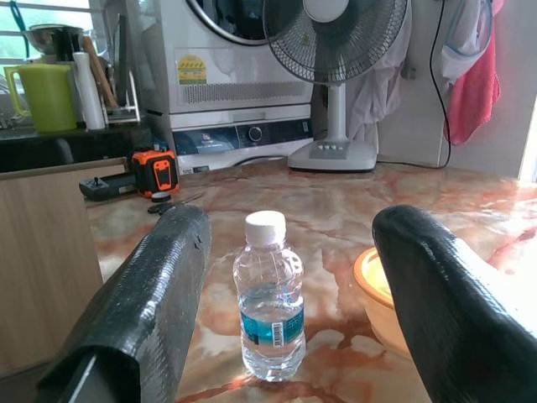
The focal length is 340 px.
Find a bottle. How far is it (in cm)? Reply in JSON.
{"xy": [271, 307], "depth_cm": 24.2}
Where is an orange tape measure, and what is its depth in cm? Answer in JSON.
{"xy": [155, 171], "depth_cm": 71.6}
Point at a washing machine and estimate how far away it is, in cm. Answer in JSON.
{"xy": [226, 76], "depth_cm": 108.5}
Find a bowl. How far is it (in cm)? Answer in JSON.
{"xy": [379, 290], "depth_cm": 27.8}
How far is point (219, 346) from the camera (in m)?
0.307
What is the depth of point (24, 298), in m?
1.073
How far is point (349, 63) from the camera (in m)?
0.825
